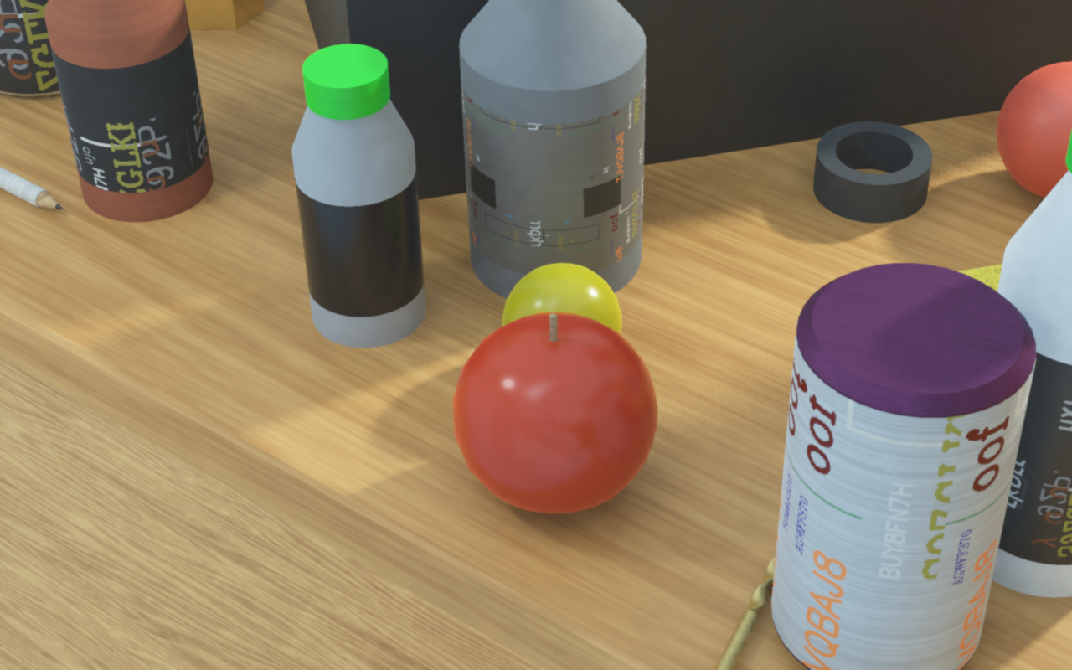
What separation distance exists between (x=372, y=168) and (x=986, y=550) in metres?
0.25

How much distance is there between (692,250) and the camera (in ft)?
2.43

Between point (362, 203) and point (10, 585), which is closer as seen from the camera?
point (362, 203)

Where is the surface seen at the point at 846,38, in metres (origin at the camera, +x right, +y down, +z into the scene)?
(0.131, -0.126, 0.774)

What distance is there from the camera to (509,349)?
59.8 cm

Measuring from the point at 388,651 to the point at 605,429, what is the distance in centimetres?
102.7

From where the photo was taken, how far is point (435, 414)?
667 millimetres

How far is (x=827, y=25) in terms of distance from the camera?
768 millimetres

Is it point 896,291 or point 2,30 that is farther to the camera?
point 2,30

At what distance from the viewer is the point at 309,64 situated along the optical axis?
25.42 inches

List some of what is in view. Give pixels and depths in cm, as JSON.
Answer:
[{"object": "can", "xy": [898, 467], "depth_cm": 49.9}]

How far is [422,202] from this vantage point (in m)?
0.77

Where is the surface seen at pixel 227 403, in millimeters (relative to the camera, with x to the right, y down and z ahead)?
(-114, 25, 674)

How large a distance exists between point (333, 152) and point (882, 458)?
0.798 ft

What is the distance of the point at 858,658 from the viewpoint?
1.804ft

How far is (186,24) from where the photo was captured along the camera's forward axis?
2.412ft

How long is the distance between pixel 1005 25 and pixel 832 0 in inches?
3.34
